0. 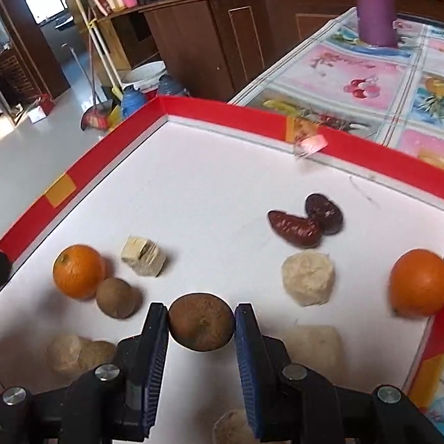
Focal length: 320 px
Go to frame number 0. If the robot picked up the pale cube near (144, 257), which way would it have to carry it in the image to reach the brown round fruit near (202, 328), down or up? down
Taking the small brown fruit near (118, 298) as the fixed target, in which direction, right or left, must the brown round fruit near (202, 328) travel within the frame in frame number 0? left
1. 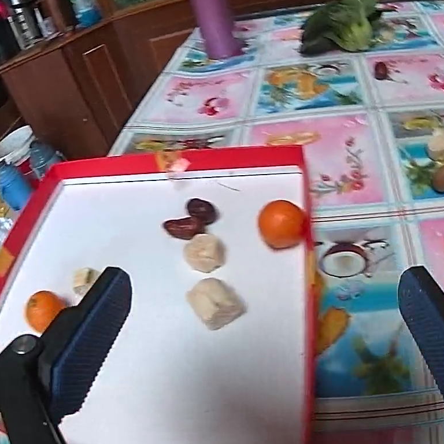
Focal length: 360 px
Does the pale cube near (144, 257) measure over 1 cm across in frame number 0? yes
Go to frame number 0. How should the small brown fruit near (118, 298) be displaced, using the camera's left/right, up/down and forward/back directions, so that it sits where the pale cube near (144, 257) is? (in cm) 1.3 cm to the right / 2.1 cm up / 0.7 cm forward
